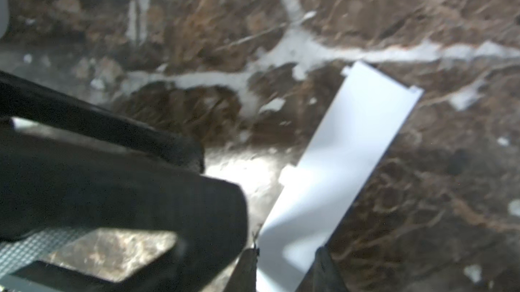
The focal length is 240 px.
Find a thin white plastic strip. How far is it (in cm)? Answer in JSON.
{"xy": [372, 104], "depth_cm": 8.7}
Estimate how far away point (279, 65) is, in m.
0.092
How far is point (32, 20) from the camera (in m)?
0.111
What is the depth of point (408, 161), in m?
0.088
